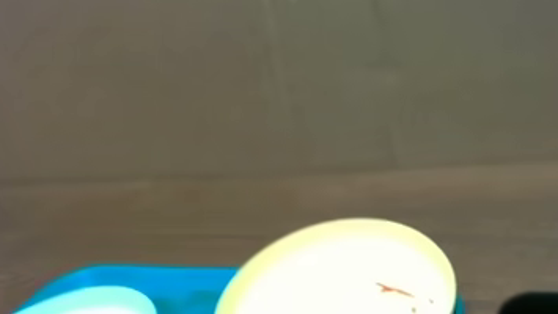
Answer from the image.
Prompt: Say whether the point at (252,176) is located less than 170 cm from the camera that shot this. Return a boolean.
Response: true

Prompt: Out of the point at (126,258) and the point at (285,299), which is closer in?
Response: point at (285,299)

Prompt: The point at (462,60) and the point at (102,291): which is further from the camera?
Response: point at (462,60)

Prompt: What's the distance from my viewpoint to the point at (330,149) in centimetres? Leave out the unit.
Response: 67.9

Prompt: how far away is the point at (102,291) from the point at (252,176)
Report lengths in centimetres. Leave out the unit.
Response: 29.4

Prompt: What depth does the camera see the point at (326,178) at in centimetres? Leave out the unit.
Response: 66.6

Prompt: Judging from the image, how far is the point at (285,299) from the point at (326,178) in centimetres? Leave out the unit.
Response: 27.1

